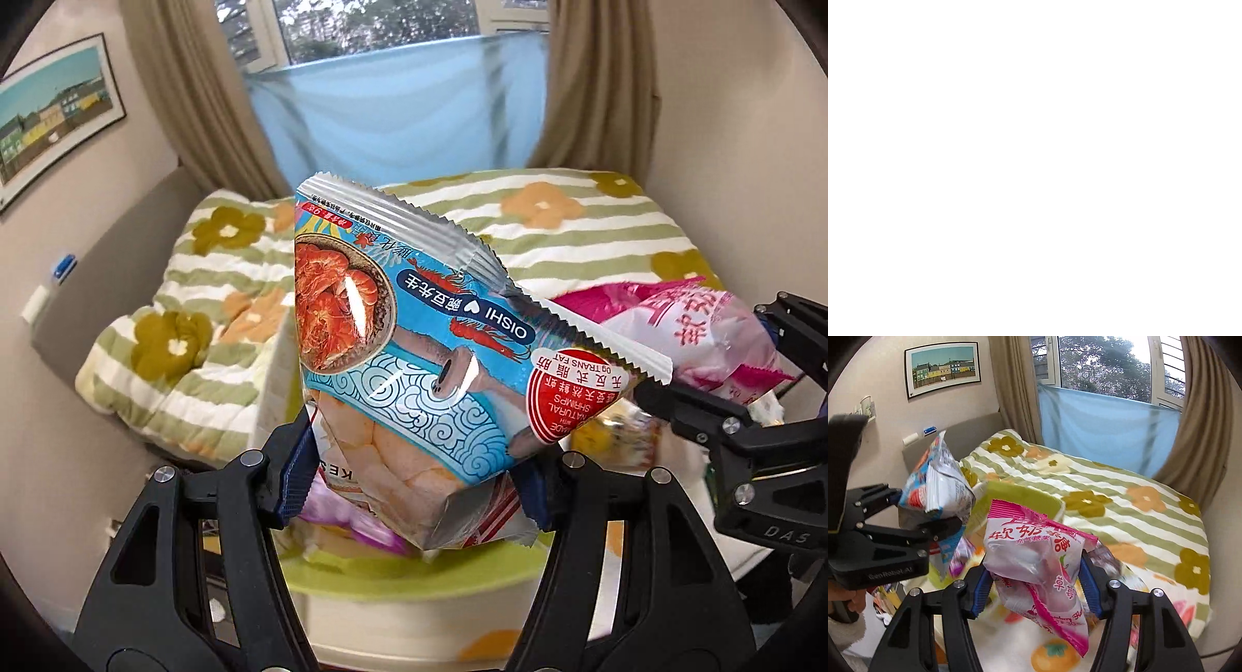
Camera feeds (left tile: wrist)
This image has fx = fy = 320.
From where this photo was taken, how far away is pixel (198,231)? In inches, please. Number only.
38
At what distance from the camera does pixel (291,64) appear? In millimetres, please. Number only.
1000
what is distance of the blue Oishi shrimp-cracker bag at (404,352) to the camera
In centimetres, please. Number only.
7
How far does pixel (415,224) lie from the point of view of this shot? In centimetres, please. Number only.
8
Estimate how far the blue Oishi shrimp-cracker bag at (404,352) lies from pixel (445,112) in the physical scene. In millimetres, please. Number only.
1457
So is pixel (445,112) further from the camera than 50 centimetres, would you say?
Yes
